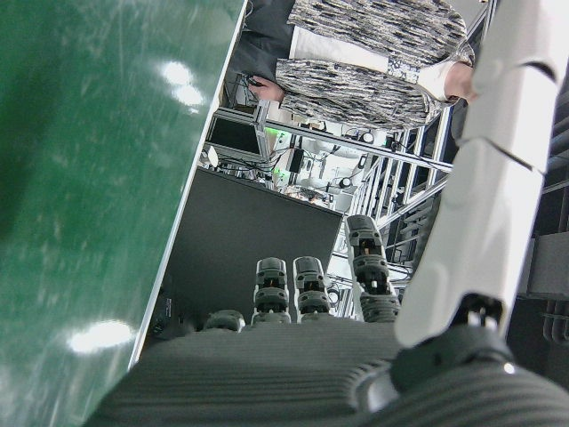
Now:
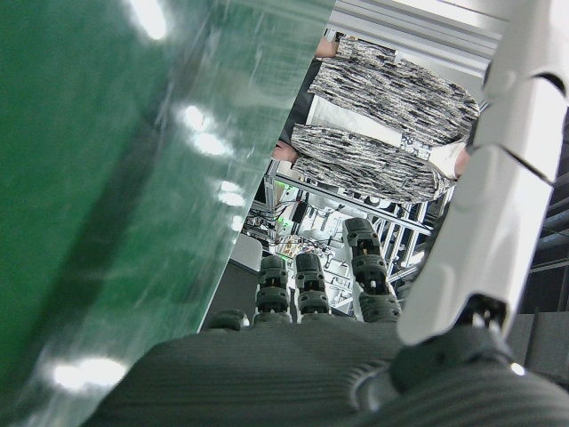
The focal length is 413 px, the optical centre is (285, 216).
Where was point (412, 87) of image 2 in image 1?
[394, 7]
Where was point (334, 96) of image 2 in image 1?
[315, 25]
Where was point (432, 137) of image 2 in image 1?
[419, 58]
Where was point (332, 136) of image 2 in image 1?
[317, 68]
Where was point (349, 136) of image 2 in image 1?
[335, 66]
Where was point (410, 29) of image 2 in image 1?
out of view
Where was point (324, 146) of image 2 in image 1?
[310, 79]
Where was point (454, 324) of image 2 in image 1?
on the gripper
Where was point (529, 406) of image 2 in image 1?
on the gripper
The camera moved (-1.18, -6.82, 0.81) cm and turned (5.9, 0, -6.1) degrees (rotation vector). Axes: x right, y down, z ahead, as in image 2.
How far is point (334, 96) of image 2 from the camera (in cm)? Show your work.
Match in image 1: (315, 25)
Lens distortion: small
Corrected for the turn = (315, 25) rotated by (-5.9, 0, 6.1) degrees = (331, 78)
Disparity in y = 78 - 96 = -18 px
Pixels from centre = 78 - 216 = -138 px
Depth = (focal length × move down - pixels from centre × move ahead) / disparity = (413 × (-6.82) - (-138) × 0.81) / (-18) = (-2816.66 - (-111.78)) / (-18) = -2704.88 / (-18) = 150.3 cm
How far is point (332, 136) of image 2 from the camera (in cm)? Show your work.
Match in image 1: (317, 68)
Lens distortion: small
Corrected for the turn = (317, 68) rotated by (-5.9, 0, 6.1) degrees = (329, 118)
Disparity in y = 118 - 136 = -18 px
Pixels from centre = 118 - 216 = -98 px
Depth = (focal length × move down - pixels from centre × move ahead) / disparity = (413 × (-6.82) - (-98) × 0.81) / (-18) = (-2816.66 - (-79.38)) / (-18) = -2737.28 / (-18) = 152.1 cm
